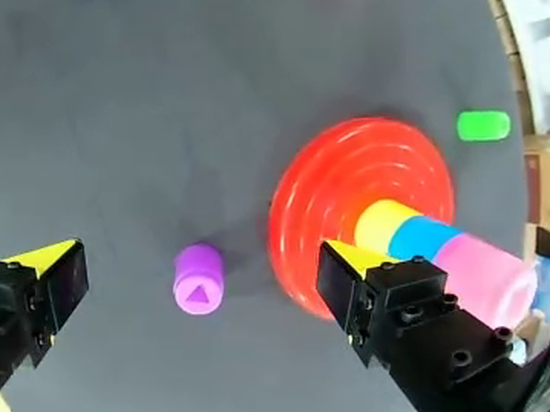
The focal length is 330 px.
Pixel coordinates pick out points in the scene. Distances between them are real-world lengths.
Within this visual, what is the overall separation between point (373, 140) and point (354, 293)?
17.1 cm

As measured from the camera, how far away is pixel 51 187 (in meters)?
0.209

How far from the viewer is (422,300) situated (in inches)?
3.17

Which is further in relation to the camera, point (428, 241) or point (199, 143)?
point (199, 143)

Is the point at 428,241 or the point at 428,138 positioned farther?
the point at 428,138

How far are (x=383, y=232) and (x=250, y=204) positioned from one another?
0.332 feet

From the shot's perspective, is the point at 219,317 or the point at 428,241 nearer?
the point at 428,241

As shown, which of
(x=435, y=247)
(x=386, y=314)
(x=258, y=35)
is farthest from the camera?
(x=258, y=35)

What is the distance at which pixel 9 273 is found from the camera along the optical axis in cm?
5.9

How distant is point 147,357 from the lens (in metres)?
0.257

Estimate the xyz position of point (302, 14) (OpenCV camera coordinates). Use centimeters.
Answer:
(2.8, -15.0, 22.7)

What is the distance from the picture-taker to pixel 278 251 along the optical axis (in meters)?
0.242

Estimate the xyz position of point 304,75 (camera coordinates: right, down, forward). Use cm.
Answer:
(2.5, -9.9, 23.8)

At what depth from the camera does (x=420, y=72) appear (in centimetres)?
26.2

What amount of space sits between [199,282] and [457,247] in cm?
15.2

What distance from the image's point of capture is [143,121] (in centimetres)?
21.7

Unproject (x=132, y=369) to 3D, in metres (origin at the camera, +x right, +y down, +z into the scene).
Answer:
(-0.121, 0.162, 0.257)

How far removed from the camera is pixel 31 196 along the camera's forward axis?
206mm

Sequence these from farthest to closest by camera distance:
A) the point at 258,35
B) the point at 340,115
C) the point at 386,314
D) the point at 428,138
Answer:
1. the point at 428,138
2. the point at 340,115
3. the point at 258,35
4. the point at 386,314

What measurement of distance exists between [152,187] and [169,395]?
0.212m

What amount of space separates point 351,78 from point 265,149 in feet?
0.305

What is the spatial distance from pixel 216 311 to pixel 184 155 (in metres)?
0.133

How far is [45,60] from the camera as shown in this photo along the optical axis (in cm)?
18.7
